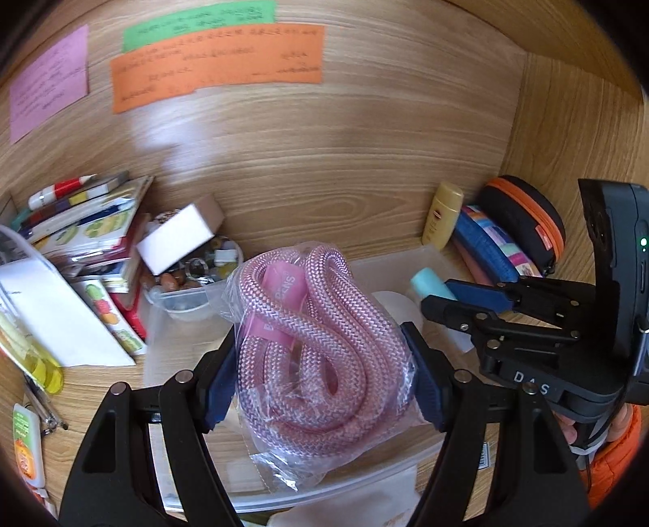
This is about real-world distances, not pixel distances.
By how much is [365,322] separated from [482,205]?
0.329m

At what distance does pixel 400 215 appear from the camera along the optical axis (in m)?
0.337

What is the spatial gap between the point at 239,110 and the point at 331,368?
22.6 centimetres

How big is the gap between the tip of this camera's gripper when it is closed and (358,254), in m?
0.219

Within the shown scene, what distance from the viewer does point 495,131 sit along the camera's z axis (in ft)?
0.904

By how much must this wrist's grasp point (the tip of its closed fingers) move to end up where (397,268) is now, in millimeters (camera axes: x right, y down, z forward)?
(68, -30, 97)

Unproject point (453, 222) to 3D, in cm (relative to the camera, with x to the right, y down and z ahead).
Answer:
(17.1, -5.4, 29.8)

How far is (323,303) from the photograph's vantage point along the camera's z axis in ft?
0.345

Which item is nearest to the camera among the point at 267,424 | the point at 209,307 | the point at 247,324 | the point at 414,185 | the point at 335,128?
the point at 267,424

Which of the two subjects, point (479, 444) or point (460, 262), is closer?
point (479, 444)

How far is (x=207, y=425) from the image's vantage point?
0.195 feet

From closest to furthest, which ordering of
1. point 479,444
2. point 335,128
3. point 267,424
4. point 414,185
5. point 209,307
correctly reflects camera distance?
point 479,444 < point 267,424 < point 209,307 < point 335,128 < point 414,185

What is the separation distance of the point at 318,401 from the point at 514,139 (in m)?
0.439

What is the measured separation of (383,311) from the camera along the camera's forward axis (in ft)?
0.350

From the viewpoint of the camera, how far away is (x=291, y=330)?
0.095 m

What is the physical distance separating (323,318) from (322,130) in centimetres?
20.4

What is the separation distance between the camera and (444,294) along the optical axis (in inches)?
6.38

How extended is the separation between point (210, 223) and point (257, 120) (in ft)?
0.354

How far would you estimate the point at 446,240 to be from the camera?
32.2 cm

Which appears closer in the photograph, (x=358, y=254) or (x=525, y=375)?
(x=525, y=375)

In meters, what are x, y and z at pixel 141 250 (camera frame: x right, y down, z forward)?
(-0.161, -0.011, 0.176)

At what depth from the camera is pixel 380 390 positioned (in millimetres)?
84

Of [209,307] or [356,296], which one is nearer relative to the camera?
[356,296]

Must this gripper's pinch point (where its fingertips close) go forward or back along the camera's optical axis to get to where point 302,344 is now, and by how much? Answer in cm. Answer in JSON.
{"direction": "back", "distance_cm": 3.5}

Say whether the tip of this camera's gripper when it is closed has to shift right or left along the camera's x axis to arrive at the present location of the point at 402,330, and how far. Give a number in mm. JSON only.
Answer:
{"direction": "right", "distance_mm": 34}

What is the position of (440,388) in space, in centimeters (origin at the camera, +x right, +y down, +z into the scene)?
(3.7, 4.1, 6.8)

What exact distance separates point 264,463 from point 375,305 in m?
0.086
